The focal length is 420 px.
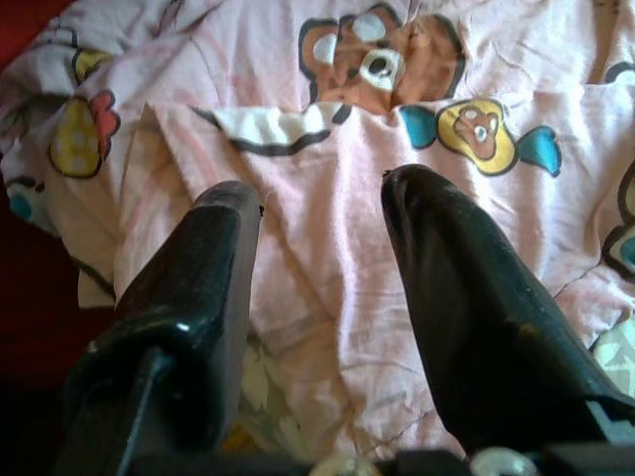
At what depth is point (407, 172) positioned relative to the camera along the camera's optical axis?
0.09 meters

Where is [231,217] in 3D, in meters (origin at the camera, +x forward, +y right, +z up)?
(0.073, -0.016, 0.004)

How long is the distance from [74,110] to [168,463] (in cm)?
37.6

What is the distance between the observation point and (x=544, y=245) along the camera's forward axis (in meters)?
0.30

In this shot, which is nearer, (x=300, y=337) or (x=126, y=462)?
(x=126, y=462)

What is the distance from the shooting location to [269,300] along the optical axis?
0.29 metres

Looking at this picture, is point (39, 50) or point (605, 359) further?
point (39, 50)

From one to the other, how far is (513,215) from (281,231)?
180 mm

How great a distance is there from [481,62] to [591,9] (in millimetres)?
173

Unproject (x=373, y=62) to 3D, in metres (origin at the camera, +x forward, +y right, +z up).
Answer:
(0.440, 0.060, 0.192)

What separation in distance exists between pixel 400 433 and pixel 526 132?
0.868 feet

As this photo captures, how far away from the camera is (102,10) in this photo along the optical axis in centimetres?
39.4

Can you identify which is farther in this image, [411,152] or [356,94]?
[356,94]

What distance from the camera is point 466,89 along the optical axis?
16.10 inches

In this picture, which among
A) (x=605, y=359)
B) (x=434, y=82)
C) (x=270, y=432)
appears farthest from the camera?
(x=434, y=82)

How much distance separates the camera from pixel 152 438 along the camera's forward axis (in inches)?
2.40

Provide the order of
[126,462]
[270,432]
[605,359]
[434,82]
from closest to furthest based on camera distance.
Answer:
[126,462]
[605,359]
[270,432]
[434,82]

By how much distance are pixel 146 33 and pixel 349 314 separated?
341 mm

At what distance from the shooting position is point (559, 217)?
316mm

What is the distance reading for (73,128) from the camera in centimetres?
34.5

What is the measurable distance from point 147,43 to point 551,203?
0.38 meters

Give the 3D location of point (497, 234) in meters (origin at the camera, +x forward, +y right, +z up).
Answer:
(0.068, 0.030, 0.001)

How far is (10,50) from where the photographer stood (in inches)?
15.22
